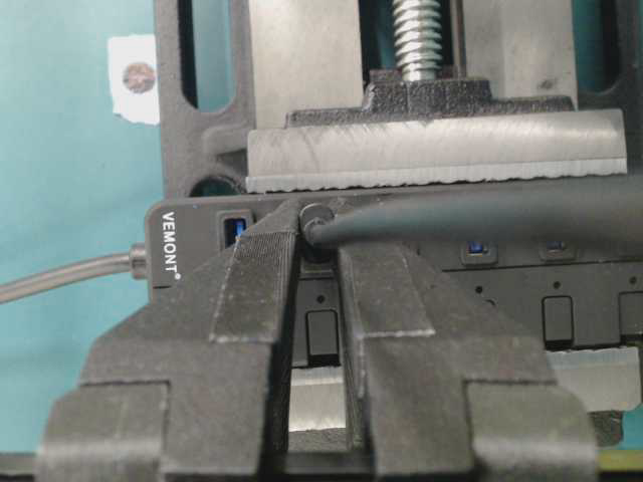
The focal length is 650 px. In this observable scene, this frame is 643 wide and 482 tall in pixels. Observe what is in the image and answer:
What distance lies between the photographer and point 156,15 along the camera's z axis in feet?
0.70

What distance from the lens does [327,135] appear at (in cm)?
17.0

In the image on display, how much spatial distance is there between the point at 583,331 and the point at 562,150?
0.05m

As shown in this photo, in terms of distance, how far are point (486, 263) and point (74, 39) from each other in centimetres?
15.4

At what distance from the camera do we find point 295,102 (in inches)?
7.63

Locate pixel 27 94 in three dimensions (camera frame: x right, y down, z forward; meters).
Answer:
(-0.098, -0.052, 0.220)

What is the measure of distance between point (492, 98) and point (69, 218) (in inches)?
5.59

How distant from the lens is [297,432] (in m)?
0.18

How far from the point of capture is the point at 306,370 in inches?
6.77

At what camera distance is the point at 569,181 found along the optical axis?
17.1 cm

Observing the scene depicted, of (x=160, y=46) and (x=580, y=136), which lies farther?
(x=160, y=46)

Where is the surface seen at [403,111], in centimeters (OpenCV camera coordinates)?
(2.3, -3.7, 17.4)

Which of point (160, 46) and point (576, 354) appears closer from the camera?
point (576, 354)

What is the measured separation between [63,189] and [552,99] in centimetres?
15.7

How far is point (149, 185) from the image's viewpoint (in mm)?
221

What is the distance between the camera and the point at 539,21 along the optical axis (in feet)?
0.65
